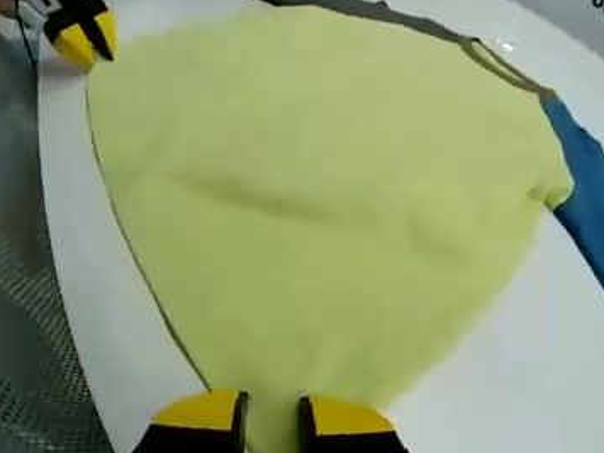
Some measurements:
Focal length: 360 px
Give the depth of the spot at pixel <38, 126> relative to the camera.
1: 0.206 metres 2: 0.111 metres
1

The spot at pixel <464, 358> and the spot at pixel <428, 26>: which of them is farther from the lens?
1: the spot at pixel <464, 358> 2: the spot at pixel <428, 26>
2

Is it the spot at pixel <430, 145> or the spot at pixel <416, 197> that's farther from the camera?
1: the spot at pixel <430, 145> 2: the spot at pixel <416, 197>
1

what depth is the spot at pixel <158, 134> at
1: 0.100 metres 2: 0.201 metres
2

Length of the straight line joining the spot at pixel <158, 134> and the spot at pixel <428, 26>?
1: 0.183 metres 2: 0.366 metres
2

